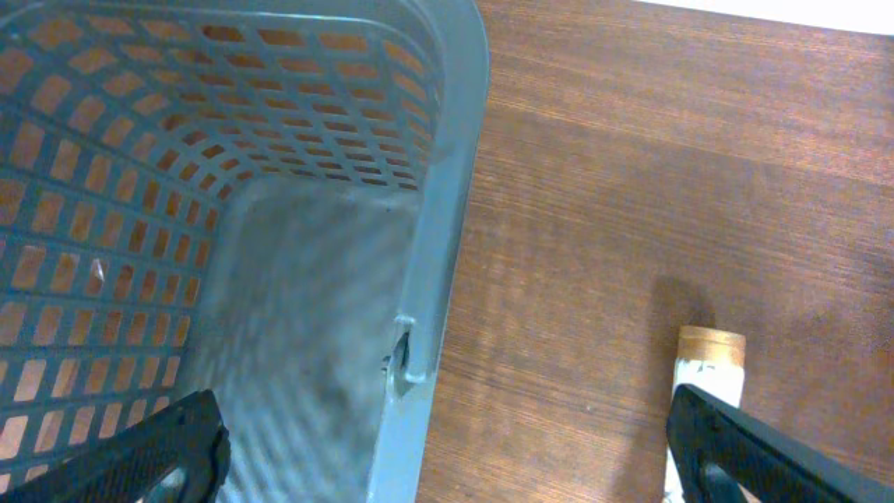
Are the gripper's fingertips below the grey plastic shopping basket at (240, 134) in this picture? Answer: Yes.
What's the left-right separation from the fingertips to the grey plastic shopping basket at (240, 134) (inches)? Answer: 6.5 inches left or so.
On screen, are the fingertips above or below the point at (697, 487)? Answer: In the photo, the fingertips are above the point at (697, 487).
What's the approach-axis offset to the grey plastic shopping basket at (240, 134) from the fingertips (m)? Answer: Approx. 0.293 metres.
